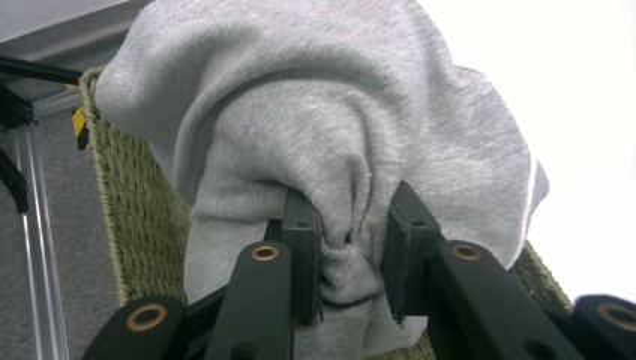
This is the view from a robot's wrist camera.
The spot at pixel x=90, y=296 appears at a camera distance of 89.1 cm.
Of the spot at pixel x=218, y=116 and the spot at pixel x=593, y=74, the more remote from the camera is the spot at pixel x=593, y=74.
Along the camera's viewing axis, the spot at pixel x=546, y=210 is 33.7 cm out.
